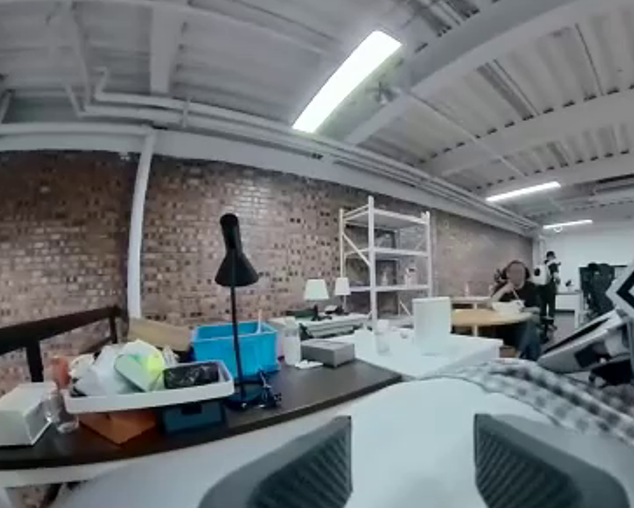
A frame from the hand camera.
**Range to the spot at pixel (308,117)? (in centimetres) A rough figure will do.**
209

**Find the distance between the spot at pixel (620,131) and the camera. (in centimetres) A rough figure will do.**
179

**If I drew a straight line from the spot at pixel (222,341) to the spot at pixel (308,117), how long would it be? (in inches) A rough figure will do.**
71

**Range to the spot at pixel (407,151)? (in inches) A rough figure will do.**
141

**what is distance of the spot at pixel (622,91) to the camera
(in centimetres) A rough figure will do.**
128

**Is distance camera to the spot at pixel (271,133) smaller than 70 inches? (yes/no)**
No.

